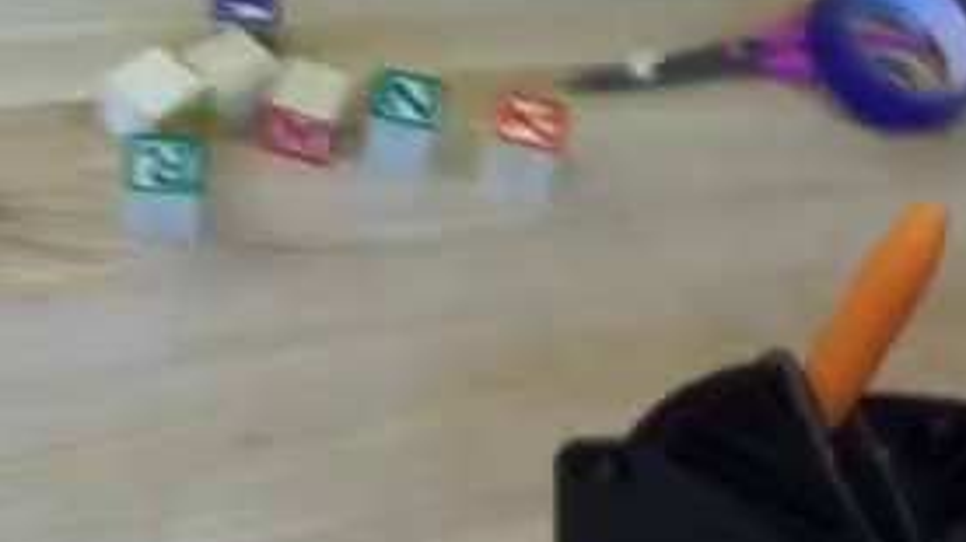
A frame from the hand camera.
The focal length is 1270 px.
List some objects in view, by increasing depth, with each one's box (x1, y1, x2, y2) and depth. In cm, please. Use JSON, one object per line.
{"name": "wooden alphabet block", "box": [119, 133, 210, 245], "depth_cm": 49.4}
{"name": "green card", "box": [122, 133, 206, 196], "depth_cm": 49.6}
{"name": "wooden alphabet block", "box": [98, 49, 210, 136], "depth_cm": 51.5}
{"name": "wooden alphabet block", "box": [259, 59, 350, 164], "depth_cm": 52.8}
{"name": "wooden alphabet block", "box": [178, 28, 284, 129], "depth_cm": 53.0}
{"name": "wooden alphabet block", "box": [364, 70, 448, 175], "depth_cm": 54.0}
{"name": "green card", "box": [371, 70, 444, 129], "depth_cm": 54.2}
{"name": "wooden alphabet block", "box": [480, 91, 570, 203], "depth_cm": 55.2}
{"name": "purple scissors", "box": [567, 21, 816, 91], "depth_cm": 64.0}

